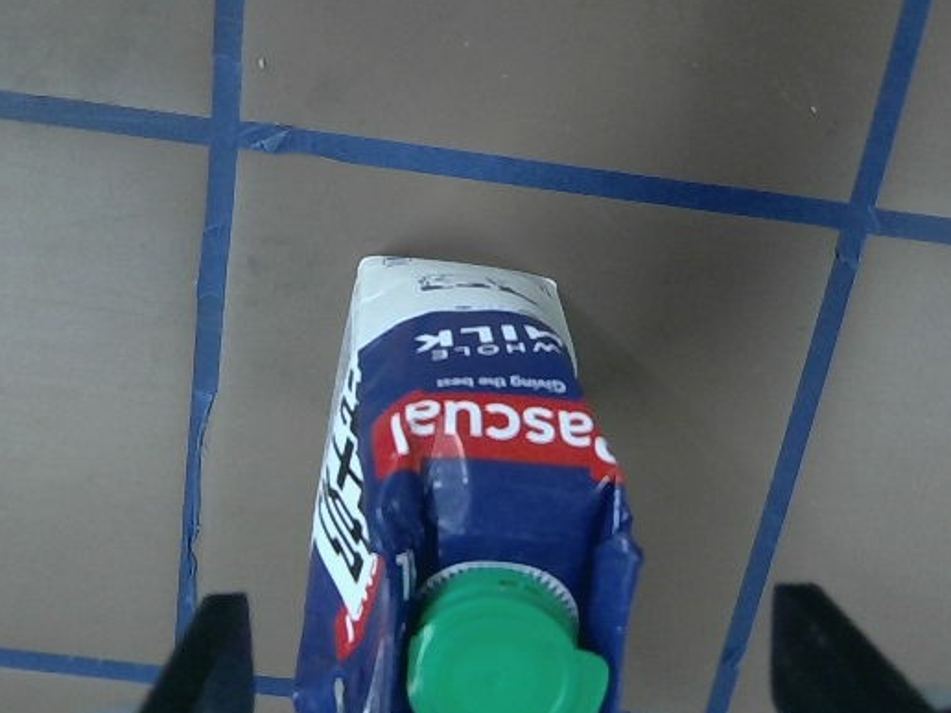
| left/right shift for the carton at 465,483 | Left: 0.8 cm |
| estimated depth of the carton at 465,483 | 15.9 cm |
